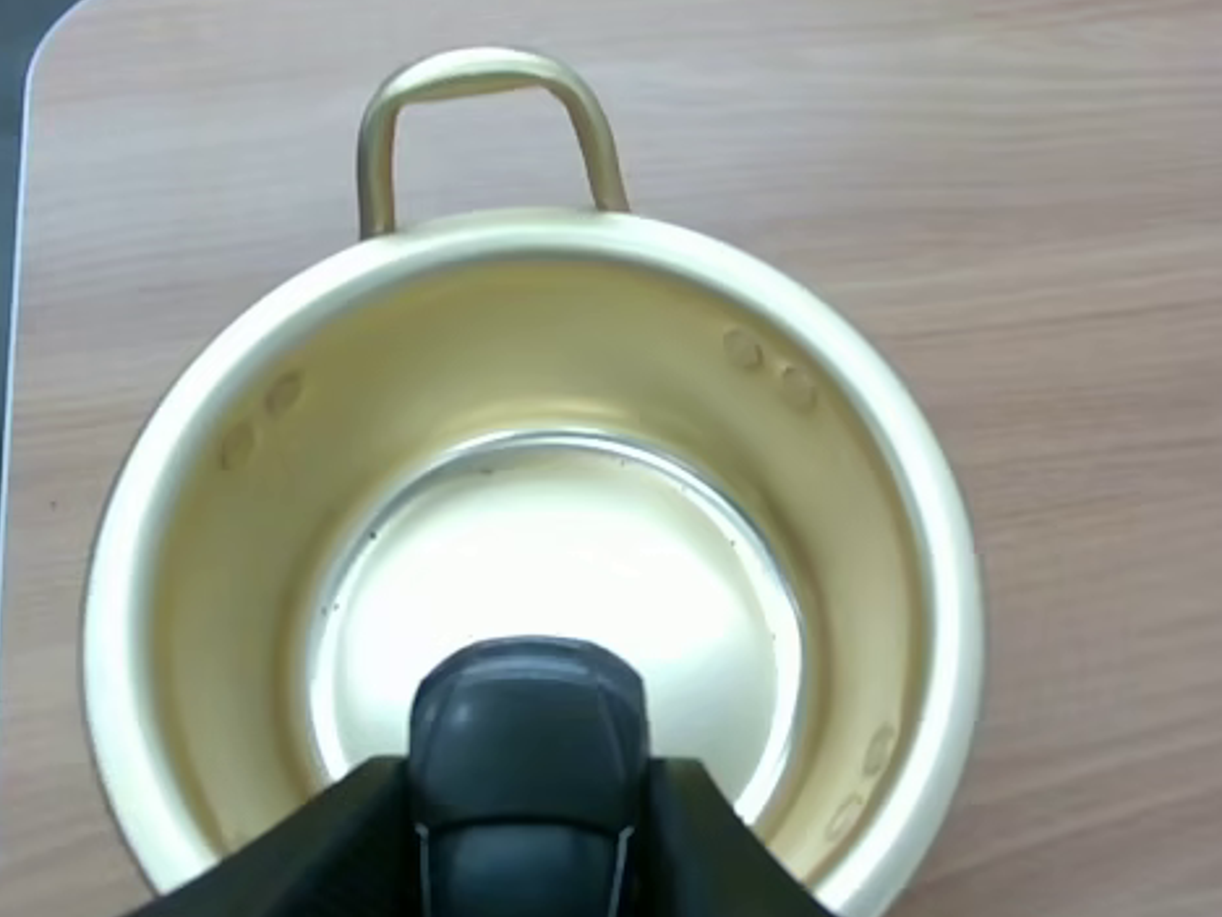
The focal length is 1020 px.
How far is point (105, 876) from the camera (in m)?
0.230
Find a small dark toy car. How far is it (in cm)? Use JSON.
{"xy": [528, 858], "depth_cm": 10.5}
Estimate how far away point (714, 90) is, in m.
0.319
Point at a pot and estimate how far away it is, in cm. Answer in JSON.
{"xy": [157, 448], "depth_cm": 19.1}
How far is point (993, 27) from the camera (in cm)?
33.4
